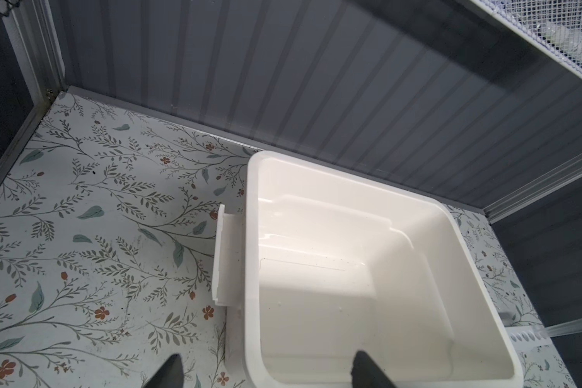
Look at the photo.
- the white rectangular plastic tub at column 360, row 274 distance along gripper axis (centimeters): 33.5
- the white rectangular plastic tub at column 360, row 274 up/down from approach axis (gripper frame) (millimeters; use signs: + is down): 222
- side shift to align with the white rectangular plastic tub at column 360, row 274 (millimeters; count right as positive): 183
